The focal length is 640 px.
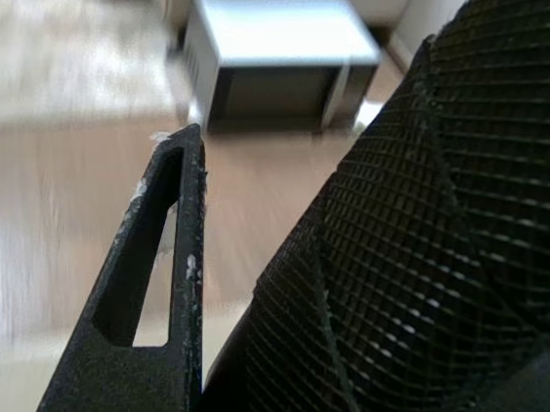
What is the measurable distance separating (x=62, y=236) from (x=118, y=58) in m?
0.751

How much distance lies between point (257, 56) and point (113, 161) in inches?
19.28

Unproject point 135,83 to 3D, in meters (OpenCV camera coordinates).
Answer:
(-0.444, -0.390, 1.955)

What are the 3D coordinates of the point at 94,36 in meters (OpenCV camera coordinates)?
(-0.614, -0.575, 2.070)

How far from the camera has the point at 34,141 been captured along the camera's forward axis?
170.0 centimetres

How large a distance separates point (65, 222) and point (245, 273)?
469 mm

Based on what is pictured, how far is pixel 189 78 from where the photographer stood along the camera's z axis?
6.536 feet

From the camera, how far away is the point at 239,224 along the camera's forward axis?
5.446 feet

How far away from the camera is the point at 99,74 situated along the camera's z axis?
6.388 feet

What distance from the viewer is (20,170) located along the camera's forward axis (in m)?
1.622

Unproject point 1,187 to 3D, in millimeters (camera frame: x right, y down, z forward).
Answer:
(-706, -47, 1569)

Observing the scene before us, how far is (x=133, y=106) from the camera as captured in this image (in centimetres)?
187.8

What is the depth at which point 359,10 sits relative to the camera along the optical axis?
209.8cm

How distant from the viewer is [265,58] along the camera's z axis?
1.690 metres

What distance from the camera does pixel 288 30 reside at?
5.914ft
